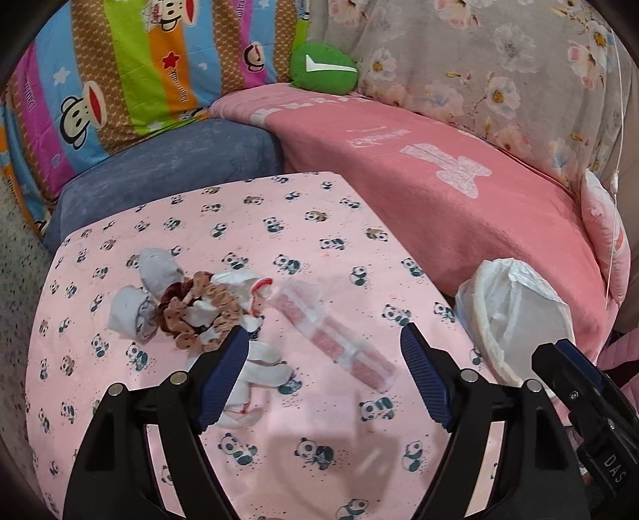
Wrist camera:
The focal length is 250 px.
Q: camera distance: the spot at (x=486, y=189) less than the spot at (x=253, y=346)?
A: No
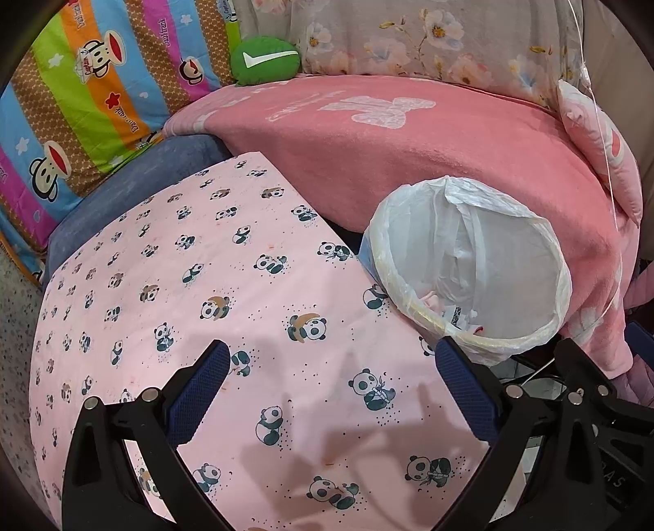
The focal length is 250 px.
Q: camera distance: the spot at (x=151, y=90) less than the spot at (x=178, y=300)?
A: No
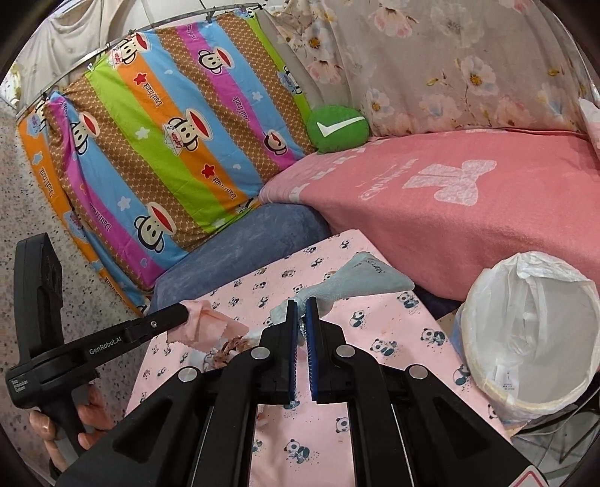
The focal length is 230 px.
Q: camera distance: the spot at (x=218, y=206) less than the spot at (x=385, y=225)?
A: No
